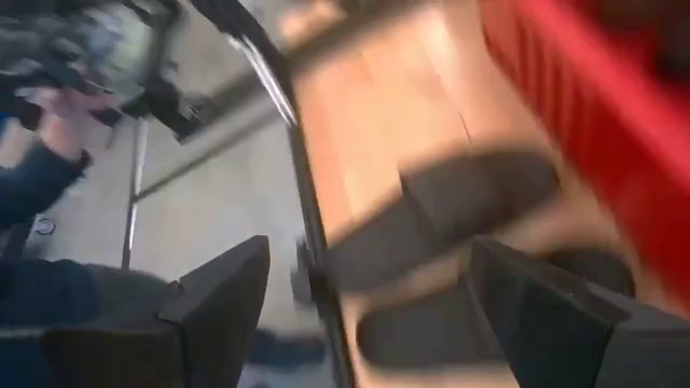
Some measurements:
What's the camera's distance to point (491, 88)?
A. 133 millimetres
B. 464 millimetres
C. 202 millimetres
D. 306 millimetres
B
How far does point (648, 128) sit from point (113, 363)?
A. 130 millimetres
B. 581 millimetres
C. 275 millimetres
C
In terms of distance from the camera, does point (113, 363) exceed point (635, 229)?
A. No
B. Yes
A
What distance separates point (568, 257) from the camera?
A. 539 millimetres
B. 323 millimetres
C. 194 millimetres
B
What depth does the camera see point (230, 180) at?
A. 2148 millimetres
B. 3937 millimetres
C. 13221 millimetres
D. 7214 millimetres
A
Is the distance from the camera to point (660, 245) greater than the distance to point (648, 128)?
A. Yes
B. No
A
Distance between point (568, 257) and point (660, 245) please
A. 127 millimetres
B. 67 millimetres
B
